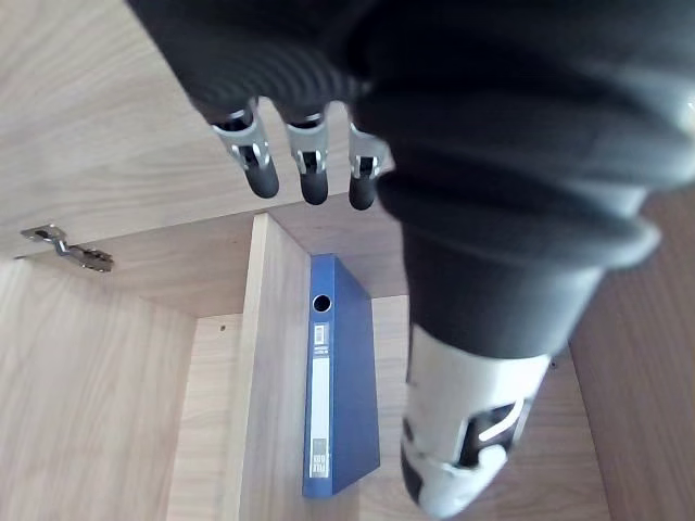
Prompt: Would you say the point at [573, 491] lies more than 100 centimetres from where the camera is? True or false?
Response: False

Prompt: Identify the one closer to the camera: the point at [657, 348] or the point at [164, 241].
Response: point at [657, 348]

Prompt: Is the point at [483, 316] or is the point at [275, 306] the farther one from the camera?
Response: point at [275, 306]

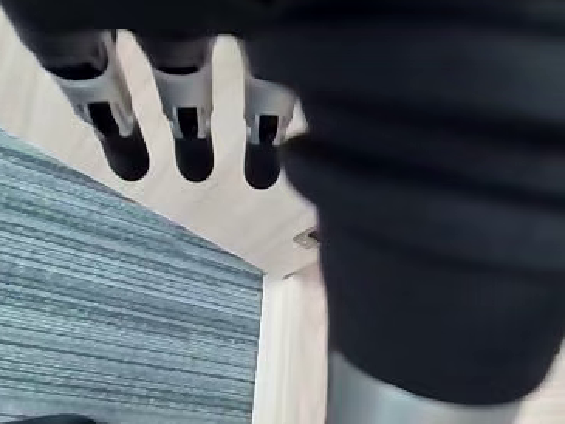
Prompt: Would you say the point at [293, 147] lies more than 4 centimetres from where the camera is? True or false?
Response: True

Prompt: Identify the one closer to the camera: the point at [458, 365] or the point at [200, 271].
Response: point at [458, 365]

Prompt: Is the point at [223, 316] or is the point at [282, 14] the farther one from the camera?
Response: point at [223, 316]

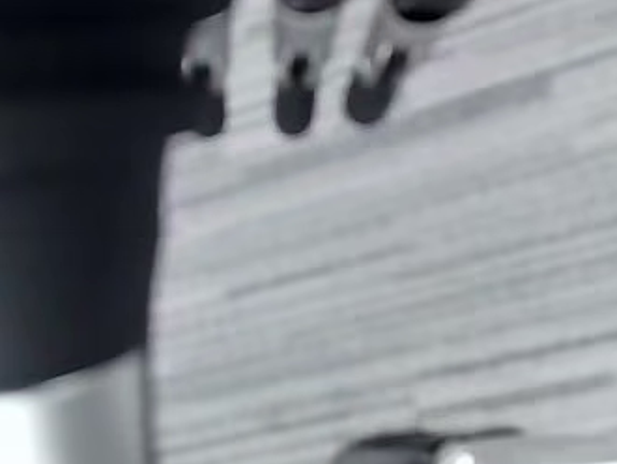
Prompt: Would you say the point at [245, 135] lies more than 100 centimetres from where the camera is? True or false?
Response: False

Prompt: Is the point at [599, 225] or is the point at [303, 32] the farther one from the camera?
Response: point at [599, 225]

